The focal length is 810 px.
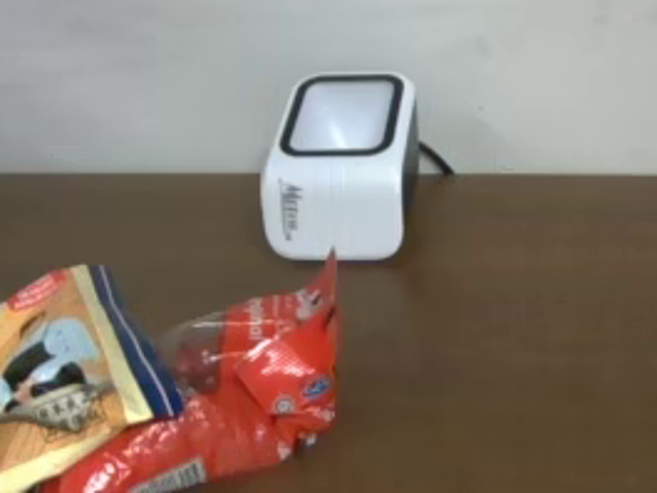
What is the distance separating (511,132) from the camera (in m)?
0.613

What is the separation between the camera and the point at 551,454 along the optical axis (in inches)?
13.41

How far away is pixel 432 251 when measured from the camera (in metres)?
0.528

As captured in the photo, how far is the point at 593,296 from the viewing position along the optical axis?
1.477 ft

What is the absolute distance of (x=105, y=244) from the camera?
0.600 metres

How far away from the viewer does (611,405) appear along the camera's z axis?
14.28 inches

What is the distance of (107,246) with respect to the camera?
59.5 cm

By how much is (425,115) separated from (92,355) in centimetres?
35.8

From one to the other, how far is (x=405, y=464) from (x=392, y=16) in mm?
363

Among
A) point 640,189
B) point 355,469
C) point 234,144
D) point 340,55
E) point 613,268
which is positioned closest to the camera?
point 355,469

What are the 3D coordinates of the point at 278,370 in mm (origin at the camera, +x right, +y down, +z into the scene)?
(-20, 53, 353)

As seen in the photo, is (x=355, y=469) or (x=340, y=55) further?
(x=340, y=55)

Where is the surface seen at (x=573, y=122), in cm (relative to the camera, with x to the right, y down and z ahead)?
(18.7, -9.5, 59.4)

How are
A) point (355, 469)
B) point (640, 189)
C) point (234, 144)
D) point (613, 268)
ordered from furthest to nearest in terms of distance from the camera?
point (234, 144), point (640, 189), point (613, 268), point (355, 469)

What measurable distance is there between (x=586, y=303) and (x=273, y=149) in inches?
8.73

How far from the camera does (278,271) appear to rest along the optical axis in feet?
1.742

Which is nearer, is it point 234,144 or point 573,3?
point 573,3

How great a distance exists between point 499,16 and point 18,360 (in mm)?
395

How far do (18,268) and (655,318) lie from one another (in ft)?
1.374

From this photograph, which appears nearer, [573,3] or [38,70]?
[573,3]

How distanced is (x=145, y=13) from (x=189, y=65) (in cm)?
4.9

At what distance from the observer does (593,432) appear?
349 millimetres

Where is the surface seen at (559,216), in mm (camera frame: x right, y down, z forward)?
(162, -21, 550)
